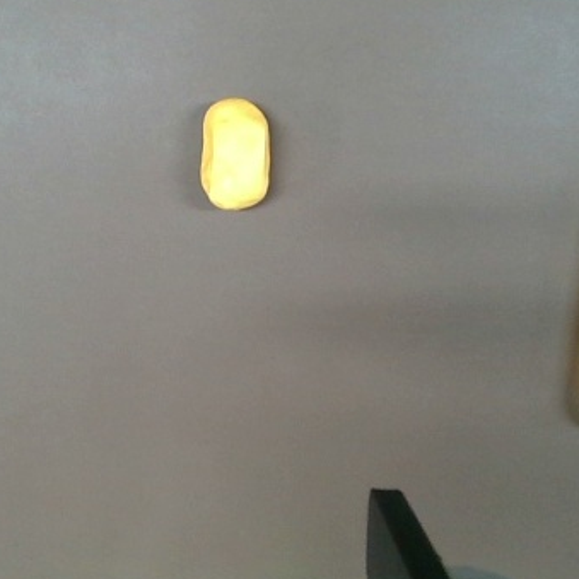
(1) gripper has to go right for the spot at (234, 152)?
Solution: Yes
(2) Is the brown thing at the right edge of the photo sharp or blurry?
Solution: Blurry
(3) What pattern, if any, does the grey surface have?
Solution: Plain, no bold pattern
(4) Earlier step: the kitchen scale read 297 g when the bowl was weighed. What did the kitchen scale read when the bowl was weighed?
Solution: The kitchen scale read 297 g.
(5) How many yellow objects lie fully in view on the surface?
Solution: One
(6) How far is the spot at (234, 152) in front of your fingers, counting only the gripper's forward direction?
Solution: 15.2 inches
